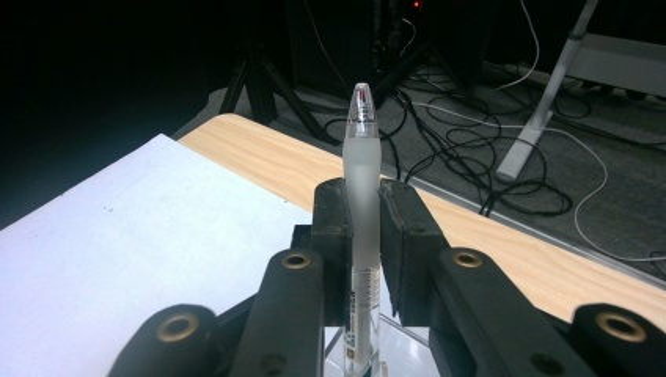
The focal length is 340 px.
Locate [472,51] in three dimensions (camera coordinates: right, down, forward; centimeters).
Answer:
(57.0, -55.9, 138.7)

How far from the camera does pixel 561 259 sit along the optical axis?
295 millimetres

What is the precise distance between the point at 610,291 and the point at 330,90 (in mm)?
1512

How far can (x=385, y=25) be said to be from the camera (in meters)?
1.508

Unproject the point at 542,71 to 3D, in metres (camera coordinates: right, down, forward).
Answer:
(1.006, -0.557, 1.621)

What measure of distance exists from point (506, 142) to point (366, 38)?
71.1 centimetres

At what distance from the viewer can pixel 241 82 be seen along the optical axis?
1325 millimetres

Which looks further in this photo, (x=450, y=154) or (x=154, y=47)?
(x=450, y=154)

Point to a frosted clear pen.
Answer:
[362, 195]

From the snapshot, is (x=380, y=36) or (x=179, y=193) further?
(x=380, y=36)

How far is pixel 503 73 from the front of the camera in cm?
178.5

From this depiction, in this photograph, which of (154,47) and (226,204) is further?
(154,47)

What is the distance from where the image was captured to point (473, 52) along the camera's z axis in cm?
138.1

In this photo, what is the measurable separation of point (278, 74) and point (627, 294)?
1.292 metres

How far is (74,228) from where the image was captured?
0.315 meters

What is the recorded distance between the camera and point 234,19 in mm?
1193

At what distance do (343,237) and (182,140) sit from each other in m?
0.417

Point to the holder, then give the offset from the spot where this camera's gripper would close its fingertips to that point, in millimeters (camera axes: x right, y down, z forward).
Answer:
(404,352), offset (39, 103, 113)

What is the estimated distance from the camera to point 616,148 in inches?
52.93
